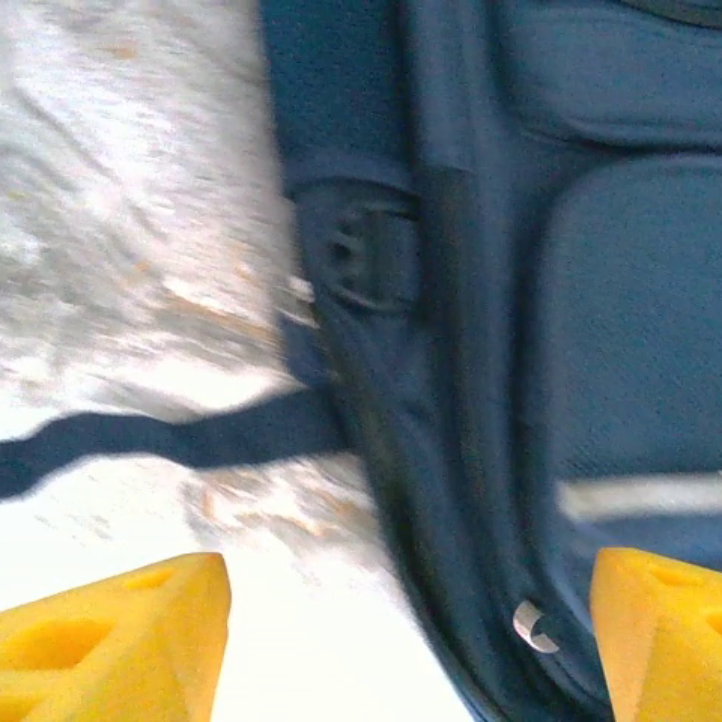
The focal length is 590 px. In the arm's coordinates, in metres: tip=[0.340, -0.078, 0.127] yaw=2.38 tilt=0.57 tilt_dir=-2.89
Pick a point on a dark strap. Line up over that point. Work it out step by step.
Dark strap: at (107, 452)
Spot straight below the gripper: (302, 475)
Gap right in the image ≈ -0.060 m
Gap up in the image ≈ 0.011 m
Image right, in the arm's axes = (cos(yaw), sin(yaw)) = (cos(2.38), sin(2.38)) = (-0.724, 0.690)
Image up, in the arm's axes = (-sin(yaw), cos(yaw)) = (-0.690, -0.724)
Move = gap right * image right + gap up * image up = -0.060 * (-0.724, 0.690) + 0.011 * (-0.690, -0.724) = (0.036, -0.049) m
Target = tip + move = (0.340, -0.078) + (0.036, -0.049) = (0.376, -0.127) m
Length of the move = sqrt(0.036^2 + (-0.049)^2) = 0.061 m
Lined up already (within 0.02 m)? 0.061 >= 0.02, so no
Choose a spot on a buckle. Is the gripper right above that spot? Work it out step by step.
Buckle: at (367, 256)
Spot straight below the gripper: (302, 475)
Gap right in the image ≈ 0.012 m
Gap up in the image ≈ 0.067 m
Image right, in the arm's axes = (cos(yaw), sin(yaw)) = (cos(2.38), sin(2.38)) = (-0.724, 0.690)
Image up, in the arm's axes = (-sin(yaw), cos(yaw)) = (-0.690, -0.724)
Move = gap right * image right + gap up * image up = 0.012 * (-0.724, 0.690) + 0.067 * (-0.690, -0.724) = (-0.055, -0.040) m
Target = tip + move = (0.340, -0.078) + (-0.055, -0.040) = (0.285, -0.118) m
Length of the move = sqrt((-0.055)^2 + (-0.040)^2) = 0.068 m
Lined up (within 0.02 m)? 0.068 >= 0.02, so no
